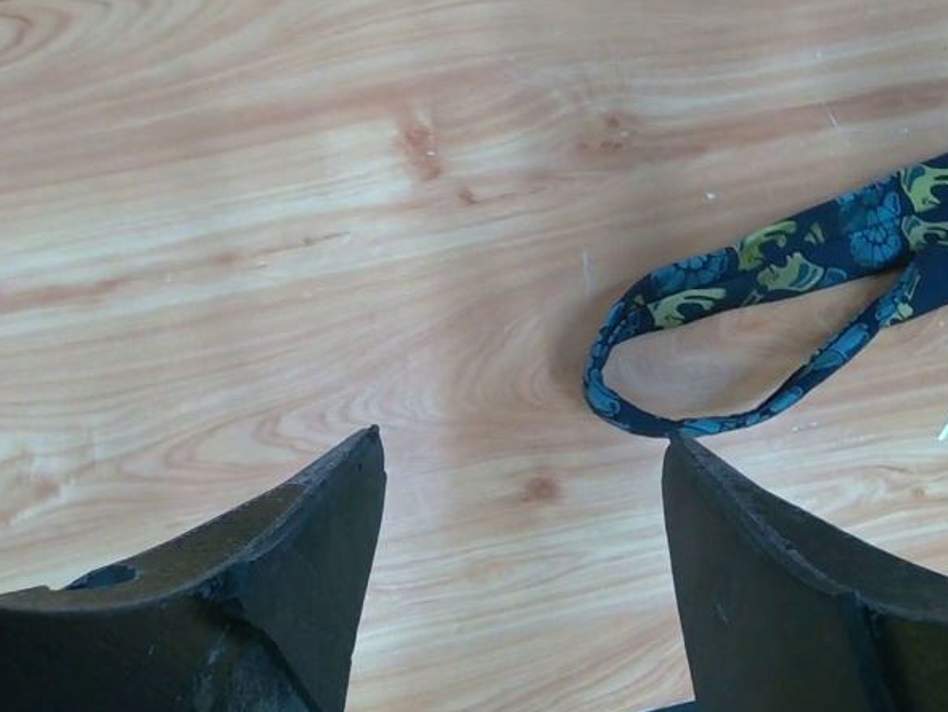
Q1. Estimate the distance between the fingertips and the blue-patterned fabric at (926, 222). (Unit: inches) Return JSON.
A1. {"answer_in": 11.1}

